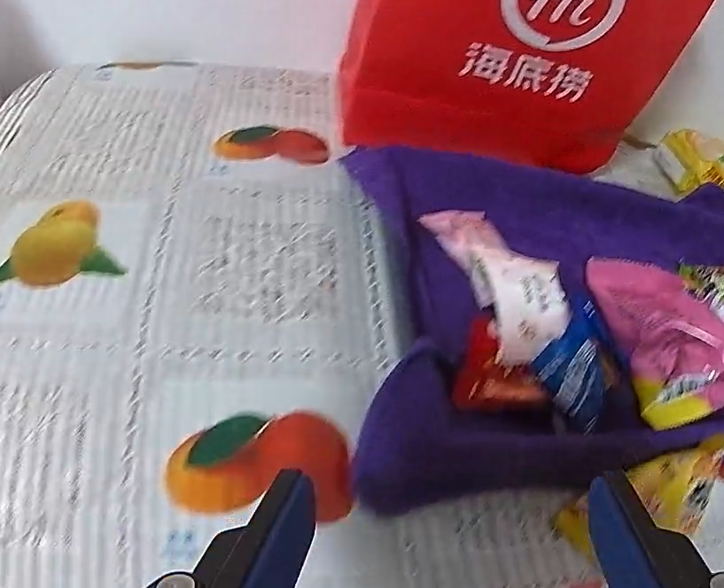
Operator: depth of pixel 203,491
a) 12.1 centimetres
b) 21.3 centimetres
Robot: b)
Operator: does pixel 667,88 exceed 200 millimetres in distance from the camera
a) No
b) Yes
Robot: b)
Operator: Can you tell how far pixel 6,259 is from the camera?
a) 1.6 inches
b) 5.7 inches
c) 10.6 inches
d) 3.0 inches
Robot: c)
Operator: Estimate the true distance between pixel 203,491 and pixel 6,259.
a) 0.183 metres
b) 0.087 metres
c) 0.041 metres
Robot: a)
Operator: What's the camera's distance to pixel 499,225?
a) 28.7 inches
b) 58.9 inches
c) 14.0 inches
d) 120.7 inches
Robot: c)
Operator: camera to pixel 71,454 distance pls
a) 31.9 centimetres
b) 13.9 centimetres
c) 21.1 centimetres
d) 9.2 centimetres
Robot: c)
